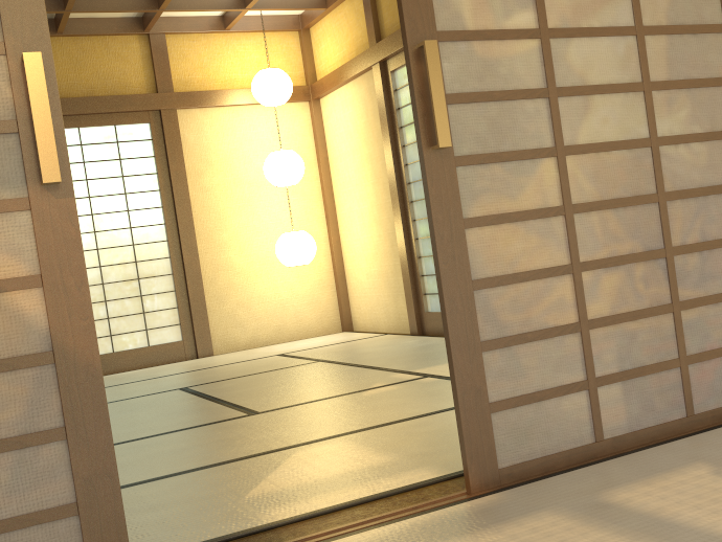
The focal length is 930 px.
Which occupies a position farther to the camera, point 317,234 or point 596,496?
point 317,234

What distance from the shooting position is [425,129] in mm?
2617

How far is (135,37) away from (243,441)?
17.5ft

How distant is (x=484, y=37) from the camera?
2711 millimetres

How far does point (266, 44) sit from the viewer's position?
323 inches

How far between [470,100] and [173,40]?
629 centimetres

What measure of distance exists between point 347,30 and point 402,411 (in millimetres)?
4800

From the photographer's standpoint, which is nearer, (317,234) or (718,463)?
(718,463)

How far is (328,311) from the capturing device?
8916 millimetres

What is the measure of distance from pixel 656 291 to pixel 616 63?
74cm

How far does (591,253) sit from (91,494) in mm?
1587

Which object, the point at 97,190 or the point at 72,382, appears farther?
the point at 97,190

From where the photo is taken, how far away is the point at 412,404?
4.27 m

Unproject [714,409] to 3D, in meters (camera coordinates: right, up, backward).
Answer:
(1.17, -0.46, -3.00)

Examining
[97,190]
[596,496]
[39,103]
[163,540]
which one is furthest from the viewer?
[97,190]

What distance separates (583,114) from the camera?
9.34 ft

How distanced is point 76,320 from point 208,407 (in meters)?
3.01

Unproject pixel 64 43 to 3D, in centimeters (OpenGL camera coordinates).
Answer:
(-251, 193, -809)

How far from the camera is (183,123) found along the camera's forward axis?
846cm

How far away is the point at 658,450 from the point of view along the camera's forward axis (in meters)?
2.77

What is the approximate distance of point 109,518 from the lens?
2.25m

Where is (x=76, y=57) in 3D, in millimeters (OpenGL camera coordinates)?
(-2413, 1824, -8127)

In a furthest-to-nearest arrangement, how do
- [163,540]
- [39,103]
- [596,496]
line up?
[163,540] > [596,496] > [39,103]
